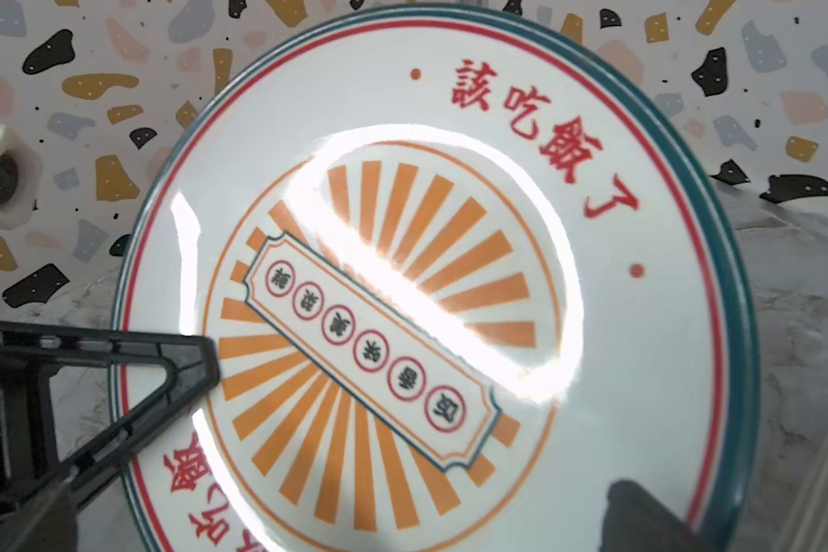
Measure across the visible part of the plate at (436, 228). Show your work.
Real size ≈ 14.3 cm
Edges: (218, 346), (754, 346)
Size in the image = 754 - 218 = 536 px
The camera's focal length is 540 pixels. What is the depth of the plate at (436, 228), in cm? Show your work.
Distance = focal length × real size / size in the image = 540 × 14.3 / 536 = 14.4 cm
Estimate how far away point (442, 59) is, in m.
0.16
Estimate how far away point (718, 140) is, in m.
0.52
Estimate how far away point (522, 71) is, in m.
0.15
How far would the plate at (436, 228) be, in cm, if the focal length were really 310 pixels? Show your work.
Distance = focal length × real size / size in the image = 310 × 14.3 / 536 = 8.3 cm
